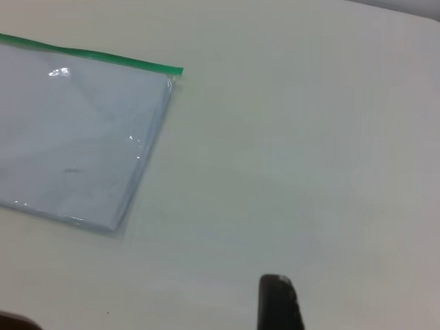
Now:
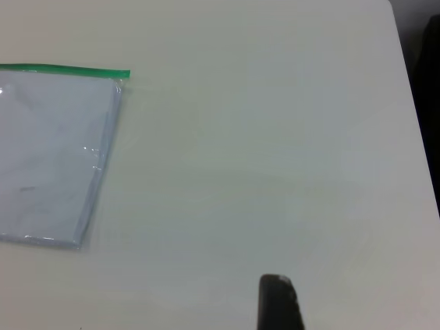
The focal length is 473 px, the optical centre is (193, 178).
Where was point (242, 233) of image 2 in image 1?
[276, 242]
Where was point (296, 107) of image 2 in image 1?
[344, 123]
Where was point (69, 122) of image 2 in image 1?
[119, 111]
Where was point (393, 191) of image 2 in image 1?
[435, 220]
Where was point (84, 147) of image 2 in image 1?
[130, 138]
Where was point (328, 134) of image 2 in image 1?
[375, 154]
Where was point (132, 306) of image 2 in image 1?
[159, 298]
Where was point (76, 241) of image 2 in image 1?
[113, 227]
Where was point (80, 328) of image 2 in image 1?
[107, 313]
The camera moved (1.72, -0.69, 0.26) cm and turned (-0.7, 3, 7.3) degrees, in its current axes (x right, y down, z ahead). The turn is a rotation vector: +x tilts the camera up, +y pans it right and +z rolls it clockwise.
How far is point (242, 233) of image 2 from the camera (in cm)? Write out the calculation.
Match in image 1: (276, 242)
Lens distortion: small
Without the rotation = (276, 242) rotated by (0.7, -3, -7.3) degrees = (258, 226)
Disparity in x = 258 - 242 = 16 px
Pixels from centre = 258 - 193 = 65 px
Depth = (focal length * move right - pixels from centre * move ahead) / disparity = (473 * 1.72 - 65 * 0.26) / 16 = (813.56 - 16.9) / 16 = 796.66 / 16 = 49.8 cm
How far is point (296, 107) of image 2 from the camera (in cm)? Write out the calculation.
Match in image 1: (344, 123)
Lens distortion: small
Without the rotation = (344, 123) rotated by (0.7, -3, -7.3) degrees = (309, 101)
Disparity in x = 309 - 296 = 13 px
Pixels from centre = 309 - 193 = 116 px
Depth = (focal length * move right - pixels from centre * move ahead) / disparity = (473 * 1.72 - 116 * 0.26) / 13 = (813.56 - 30.16) / 13 = 783.4 / 13 = 60.3 cm
